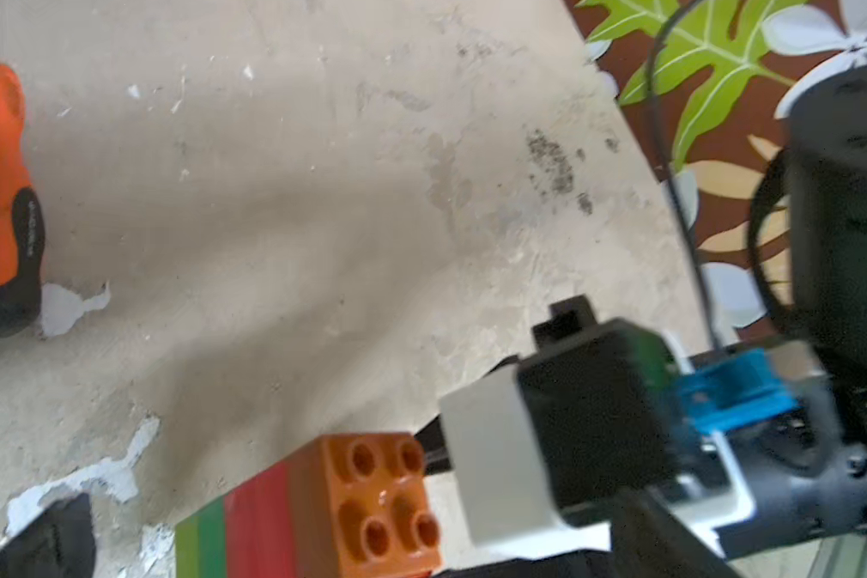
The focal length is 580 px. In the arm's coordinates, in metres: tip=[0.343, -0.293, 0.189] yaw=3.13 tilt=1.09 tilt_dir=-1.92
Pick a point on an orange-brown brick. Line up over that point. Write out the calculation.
Orange-brown brick: at (362, 523)
Spot straight below the gripper: (118, 548)
Offset right in the image ≈ 0.026 m
Offset up in the image ≈ 0.003 m
Image right, in the arm's axes = (cos(yaw), sin(yaw)) = (cos(3.13), sin(3.13)) = (-1.000, 0.012)
Image up, in the arm's axes = (-sin(yaw), cos(yaw)) = (-0.012, -1.000)
Move = offset right × image right + offset up × image up = 0.026 × (-1.000, 0.012) + 0.003 × (-0.012, -1.000) = (-0.026, -0.003) m
Target = tip + move = (0.343, -0.293) + (-0.026, -0.003) = (0.317, -0.296) m
Length of the move = √((-0.026)² + (-0.003)²) = 0.026 m
Lined up before moving (within 0.02 m)? 0.026 ≥ 0.02, so no
